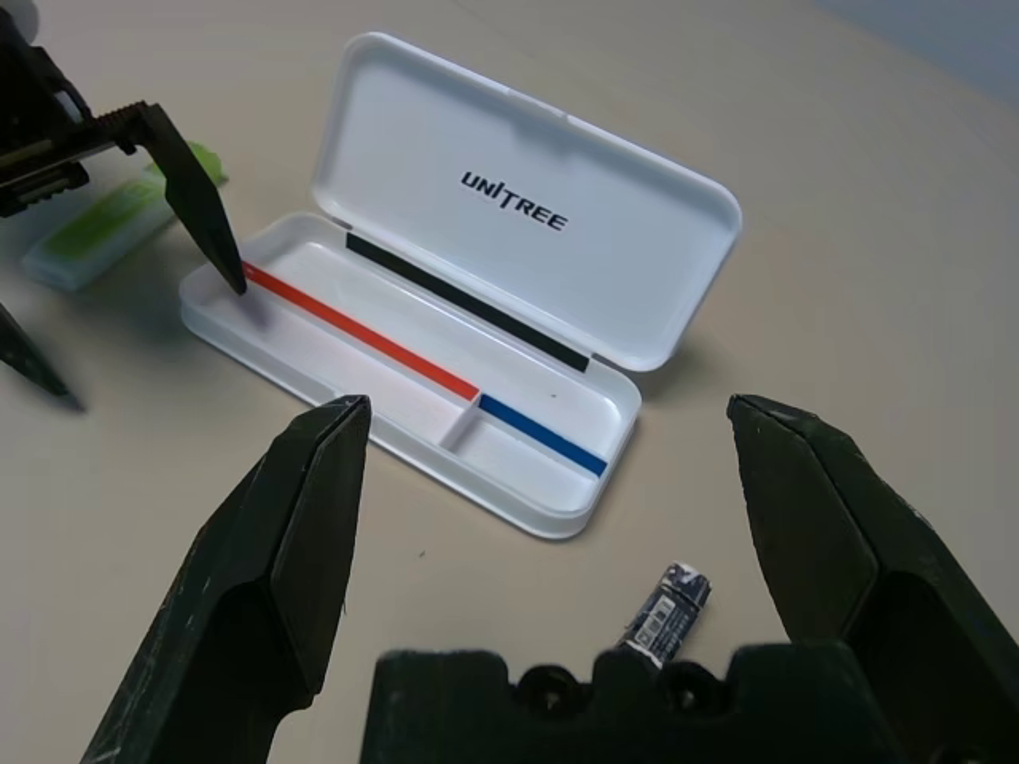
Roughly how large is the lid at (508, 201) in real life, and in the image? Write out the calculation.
True size ≈ 18.5 cm
Opposite edges: (330, 120), (706, 292)
Size in pixels = √((706 - 330)² + (292 - 120)²) = 413 px
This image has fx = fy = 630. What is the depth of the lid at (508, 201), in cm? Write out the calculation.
Depth = focal length × true size / size in pixels = 630 × 18.5 / 413 = 28.2 cm
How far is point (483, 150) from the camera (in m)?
0.282
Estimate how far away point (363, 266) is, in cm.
30.7
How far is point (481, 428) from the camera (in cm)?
26.2
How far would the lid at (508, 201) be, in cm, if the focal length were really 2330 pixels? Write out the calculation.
Depth = focal length × true size / size in pixels = 2330 × 18.5 / 413 = 104.4 cm
